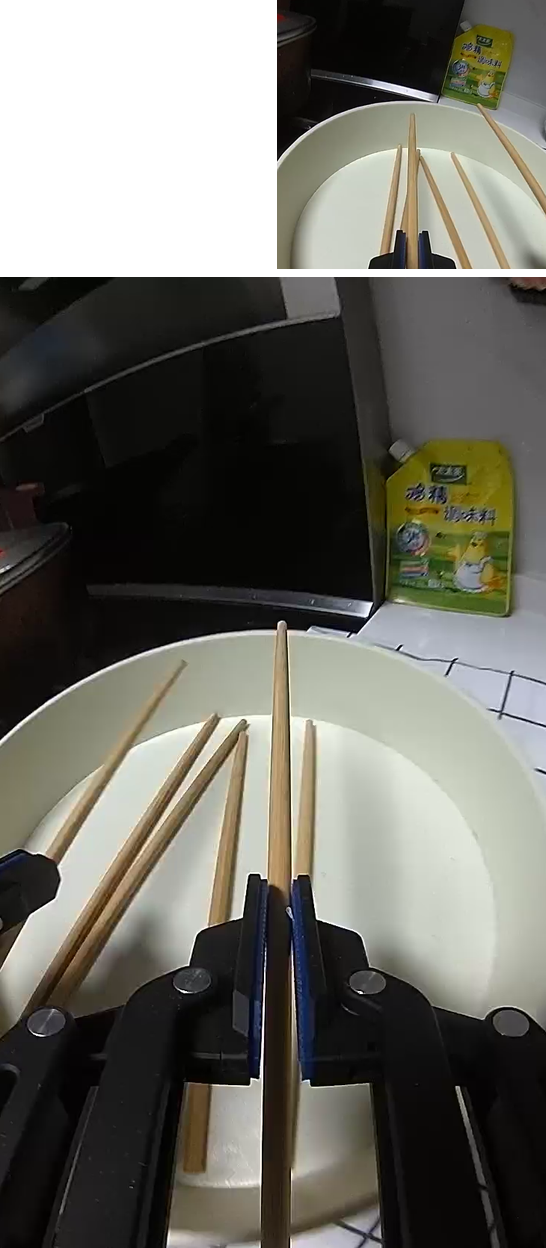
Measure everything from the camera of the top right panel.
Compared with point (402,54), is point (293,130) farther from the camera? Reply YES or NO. NO
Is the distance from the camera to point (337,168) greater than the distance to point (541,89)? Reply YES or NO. NO
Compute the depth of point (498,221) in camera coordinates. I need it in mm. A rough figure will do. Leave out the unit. 215
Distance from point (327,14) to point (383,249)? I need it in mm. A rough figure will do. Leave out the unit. 451
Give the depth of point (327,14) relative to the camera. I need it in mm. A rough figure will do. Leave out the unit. 420
